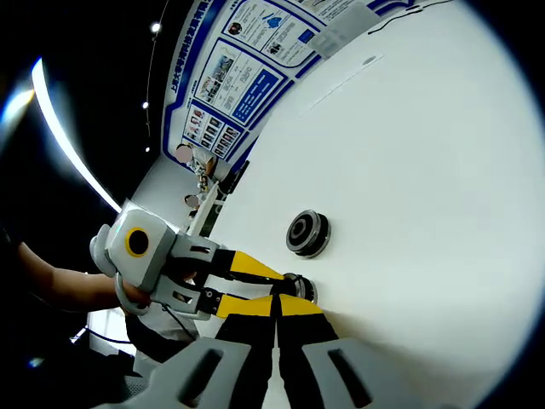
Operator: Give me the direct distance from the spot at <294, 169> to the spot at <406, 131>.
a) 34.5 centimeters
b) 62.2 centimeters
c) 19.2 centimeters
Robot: c
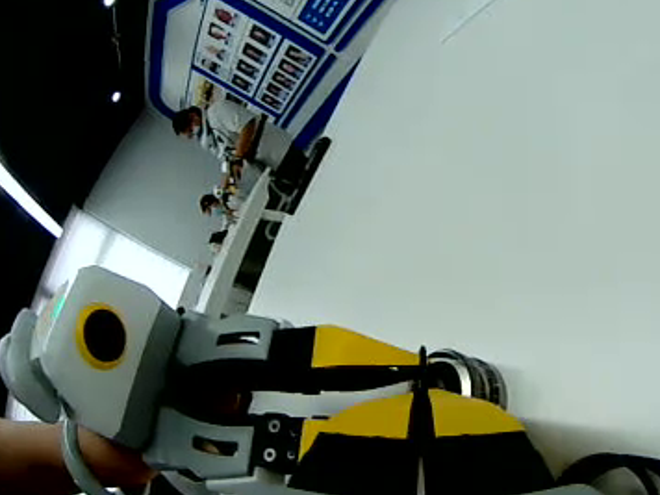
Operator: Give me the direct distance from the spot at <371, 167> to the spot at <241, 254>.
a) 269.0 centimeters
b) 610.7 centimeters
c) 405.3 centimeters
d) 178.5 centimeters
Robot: d
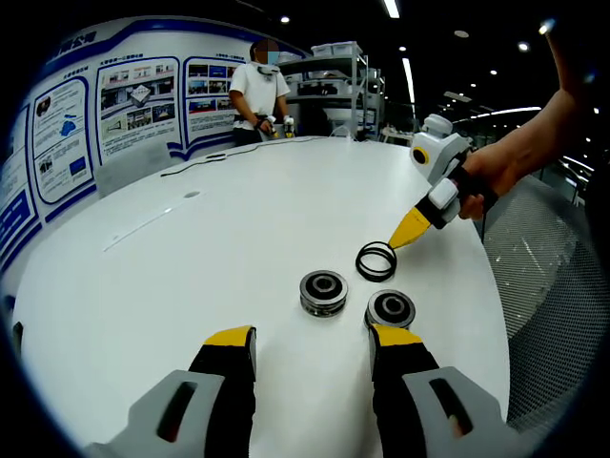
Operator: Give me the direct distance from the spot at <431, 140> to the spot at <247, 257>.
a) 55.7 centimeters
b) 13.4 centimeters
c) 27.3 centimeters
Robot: c
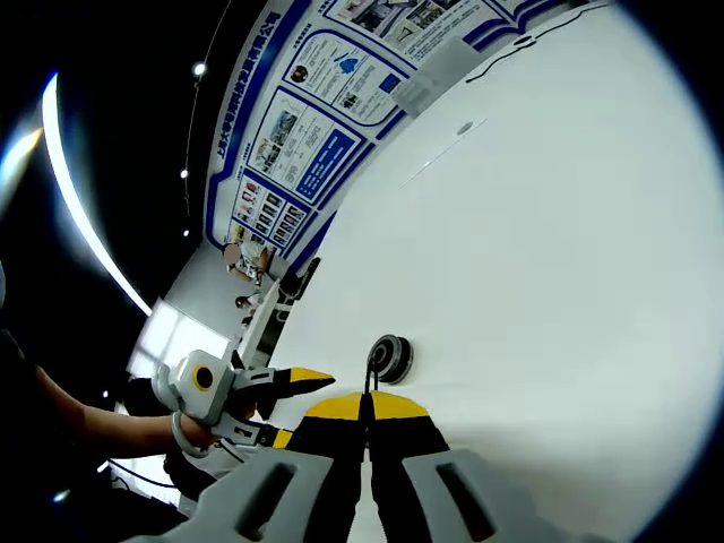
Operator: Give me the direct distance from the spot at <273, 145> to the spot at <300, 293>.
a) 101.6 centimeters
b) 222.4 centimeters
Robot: b
